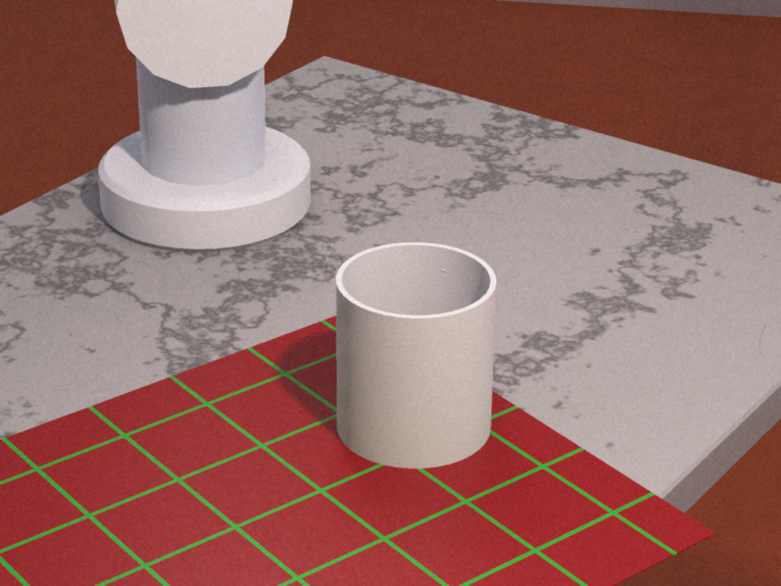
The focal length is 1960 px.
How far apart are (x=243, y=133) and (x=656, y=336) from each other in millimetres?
300

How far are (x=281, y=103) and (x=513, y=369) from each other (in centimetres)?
41.8

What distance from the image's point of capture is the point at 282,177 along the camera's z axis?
1.284 m

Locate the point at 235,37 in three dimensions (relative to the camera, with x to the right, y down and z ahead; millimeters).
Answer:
(-96, -157, 1209)

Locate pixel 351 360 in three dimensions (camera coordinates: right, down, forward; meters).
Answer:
(-0.021, 0.036, 1.035)

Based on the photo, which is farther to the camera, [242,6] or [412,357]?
[242,6]

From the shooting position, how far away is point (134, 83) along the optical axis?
386.5cm

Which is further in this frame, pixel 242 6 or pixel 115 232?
pixel 115 232

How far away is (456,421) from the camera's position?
104.0 centimetres

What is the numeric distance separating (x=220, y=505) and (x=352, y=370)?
0.325ft

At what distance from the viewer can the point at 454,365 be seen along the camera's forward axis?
102.2 cm

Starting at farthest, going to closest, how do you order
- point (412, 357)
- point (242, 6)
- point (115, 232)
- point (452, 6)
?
1. point (452, 6)
2. point (115, 232)
3. point (242, 6)
4. point (412, 357)

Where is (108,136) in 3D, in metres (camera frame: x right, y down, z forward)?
(-0.524, -0.291, 3.641)

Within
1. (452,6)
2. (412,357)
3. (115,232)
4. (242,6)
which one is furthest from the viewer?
(452,6)

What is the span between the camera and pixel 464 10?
4241 mm

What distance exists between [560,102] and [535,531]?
285.5cm

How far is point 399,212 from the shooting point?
1318 mm

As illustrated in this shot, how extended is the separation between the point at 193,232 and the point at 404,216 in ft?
0.487

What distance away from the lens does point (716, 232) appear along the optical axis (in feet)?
4.255

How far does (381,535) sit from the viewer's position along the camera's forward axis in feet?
3.257

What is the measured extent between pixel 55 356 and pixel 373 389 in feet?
0.728

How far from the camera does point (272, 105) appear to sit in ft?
4.845
